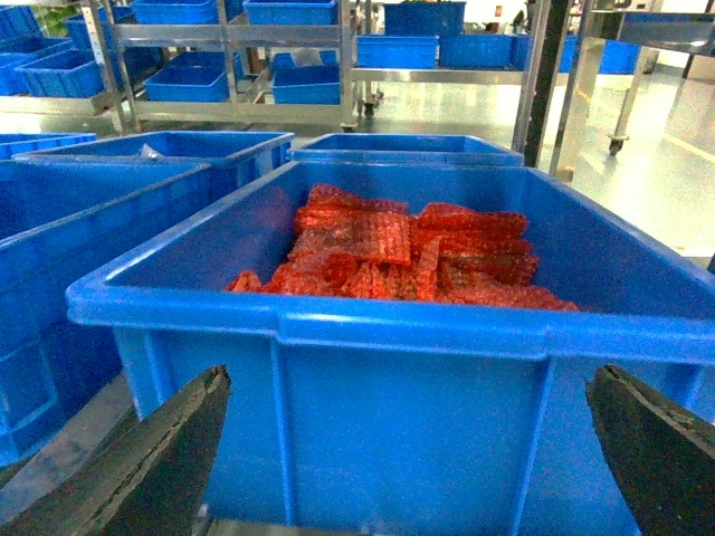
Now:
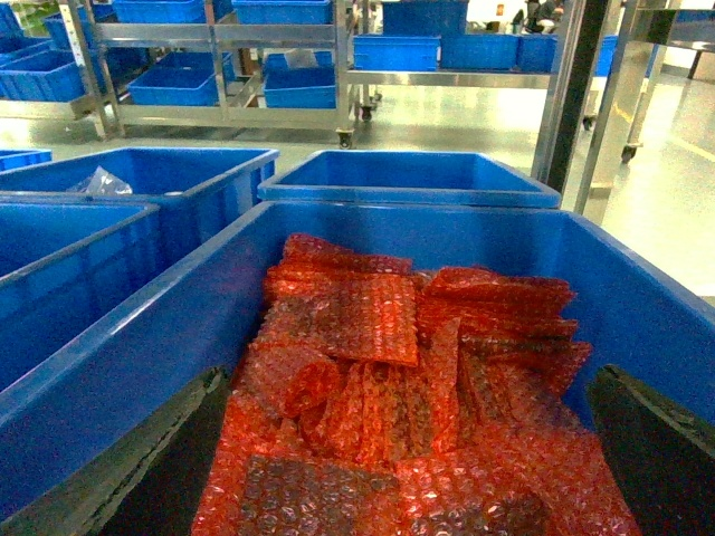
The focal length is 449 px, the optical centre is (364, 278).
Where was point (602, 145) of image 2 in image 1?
[568, 127]
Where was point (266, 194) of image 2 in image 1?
[293, 156]
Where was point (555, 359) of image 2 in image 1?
[513, 268]
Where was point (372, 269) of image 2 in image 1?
[377, 210]
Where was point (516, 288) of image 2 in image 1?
[485, 218]
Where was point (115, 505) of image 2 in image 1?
on the gripper
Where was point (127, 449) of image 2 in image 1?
on the gripper
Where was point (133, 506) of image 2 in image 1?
on the gripper
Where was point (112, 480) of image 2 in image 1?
on the gripper
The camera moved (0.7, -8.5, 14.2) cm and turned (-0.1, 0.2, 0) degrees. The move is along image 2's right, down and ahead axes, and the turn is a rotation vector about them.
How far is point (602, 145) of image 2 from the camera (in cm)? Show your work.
In image 1: (568, 127)
Lens distortion: small
With the camera's turn undone = (568, 127) rotated by (0.1, -0.2, 0) degrees = (566, 126)
Parallax in x = 566 - 602 = -36 px
Pixels from centre = 566 - 364 = 202 px
Depth = (focal length * move right - pixels from centre * move ahead) / parallax = (449 * 0.7 - 202 * 14.2) / (-36) = (314.3 - 2868.4) / (-36) = -2554.1 / (-36) = 70.9 cm
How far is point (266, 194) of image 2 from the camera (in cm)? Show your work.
In image 1: (293, 156)
Lens distortion: small
With the camera's turn undone = (293, 156) rotated by (0.1, -0.2, 0) degrees = (291, 155)
Parallax in y = 155 - 194 = -39 px
Pixels from centre = 155 - 278 = -123 px
Depth = (focal length * move down - pixels from centre * move ahead) / parallax = (449 * (-8.5) - (-123) * 14.2) / (-39) = (-3816.5 - (-1746.6)) / (-39) = -2069.9 / (-39) = 53.1 cm
